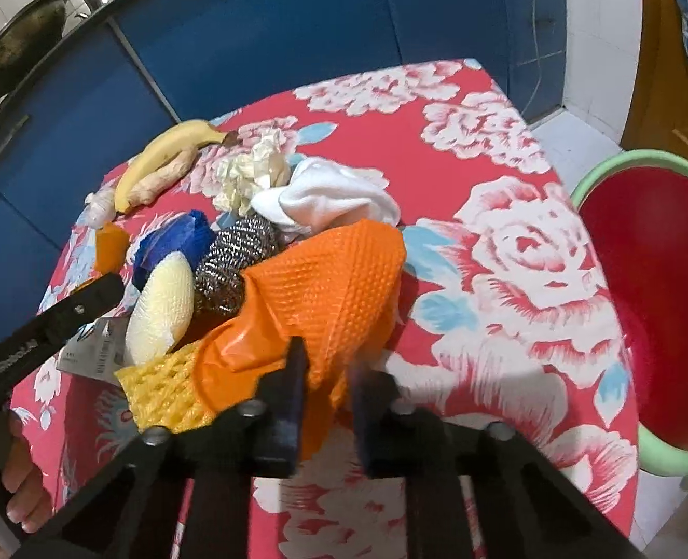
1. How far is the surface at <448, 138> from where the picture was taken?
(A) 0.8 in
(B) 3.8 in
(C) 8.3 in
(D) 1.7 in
(C) 8.3 in
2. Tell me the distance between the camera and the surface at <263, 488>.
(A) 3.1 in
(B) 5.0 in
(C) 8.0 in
(B) 5.0 in
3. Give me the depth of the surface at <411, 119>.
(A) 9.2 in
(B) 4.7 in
(A) 9.2 in
